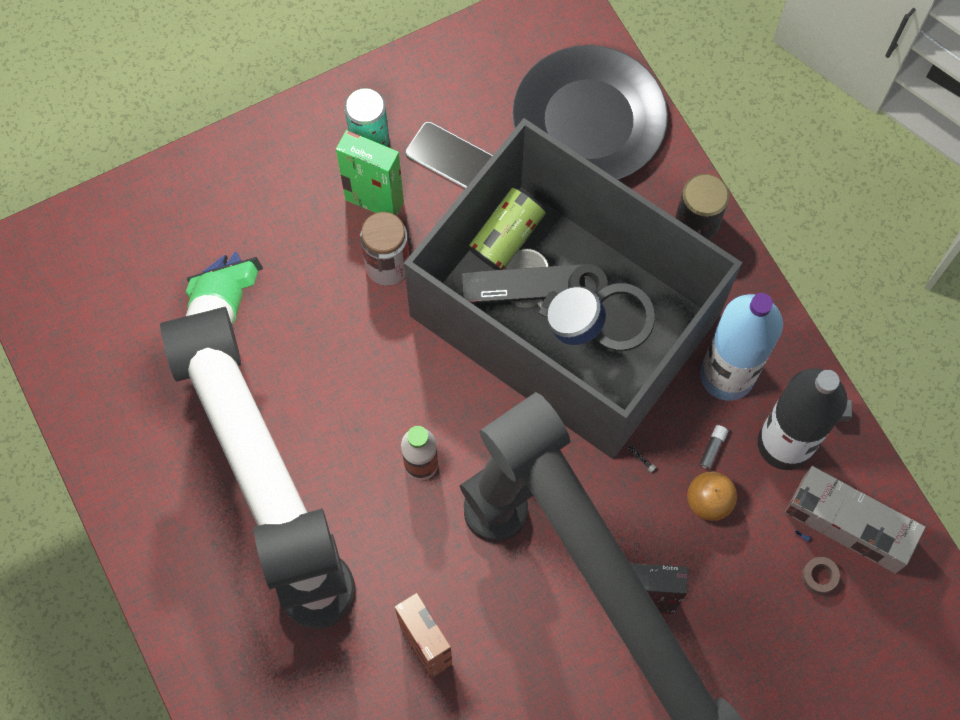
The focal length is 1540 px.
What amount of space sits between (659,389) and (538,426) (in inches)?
22.98

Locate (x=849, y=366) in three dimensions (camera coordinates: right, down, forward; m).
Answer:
(0.820, 0.014, 3.414)

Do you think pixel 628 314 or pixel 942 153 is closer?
pixel 628 314

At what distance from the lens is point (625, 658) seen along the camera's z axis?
90.56 inches

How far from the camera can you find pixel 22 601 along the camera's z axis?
3.237m

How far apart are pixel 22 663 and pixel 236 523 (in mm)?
1077

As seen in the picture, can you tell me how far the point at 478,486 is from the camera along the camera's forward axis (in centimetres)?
221.4

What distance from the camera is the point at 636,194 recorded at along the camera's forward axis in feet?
7.578

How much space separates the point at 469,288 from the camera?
2373mm

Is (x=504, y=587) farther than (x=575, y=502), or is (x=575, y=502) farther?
(x=504, y=587)

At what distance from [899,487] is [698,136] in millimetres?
1418

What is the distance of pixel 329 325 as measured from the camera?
8.117 feet

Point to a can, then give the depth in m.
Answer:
[703,204], 2.425 m

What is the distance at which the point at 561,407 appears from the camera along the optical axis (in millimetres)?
2353

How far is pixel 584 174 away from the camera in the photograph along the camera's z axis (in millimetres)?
2355

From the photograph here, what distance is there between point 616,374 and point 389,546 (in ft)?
1.479

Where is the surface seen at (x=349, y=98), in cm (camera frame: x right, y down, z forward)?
(-21.0, -42.0, 247.2)
